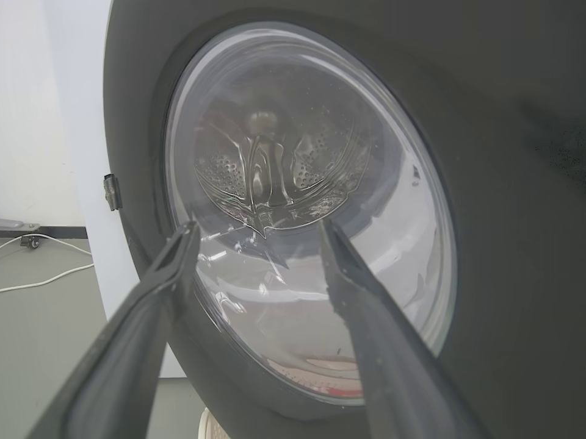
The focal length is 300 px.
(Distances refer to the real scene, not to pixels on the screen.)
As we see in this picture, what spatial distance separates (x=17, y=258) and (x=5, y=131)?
423mm

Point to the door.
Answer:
[517,243]

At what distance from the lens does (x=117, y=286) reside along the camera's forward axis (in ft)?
1.567

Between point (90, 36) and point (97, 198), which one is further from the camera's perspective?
point (97, 198)

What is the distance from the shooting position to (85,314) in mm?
756

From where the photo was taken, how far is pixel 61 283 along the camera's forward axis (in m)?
0.847

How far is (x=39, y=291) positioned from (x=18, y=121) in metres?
0.533

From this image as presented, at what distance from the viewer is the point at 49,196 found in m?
0.958

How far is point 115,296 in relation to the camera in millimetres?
486

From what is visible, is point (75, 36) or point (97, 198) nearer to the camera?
point (75, 36)

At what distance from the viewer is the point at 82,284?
0.852 metres

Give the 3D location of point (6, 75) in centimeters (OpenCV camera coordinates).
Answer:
(-83.9, -42.5, 76.3)

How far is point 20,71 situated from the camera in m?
0.765

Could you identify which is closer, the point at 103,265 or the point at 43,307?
the point at 103,265

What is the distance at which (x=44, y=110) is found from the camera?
32.57 inches

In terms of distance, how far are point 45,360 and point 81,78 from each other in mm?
655

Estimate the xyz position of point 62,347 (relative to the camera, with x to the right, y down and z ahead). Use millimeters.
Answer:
(-549, 307, 662)

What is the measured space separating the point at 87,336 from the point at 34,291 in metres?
0.292
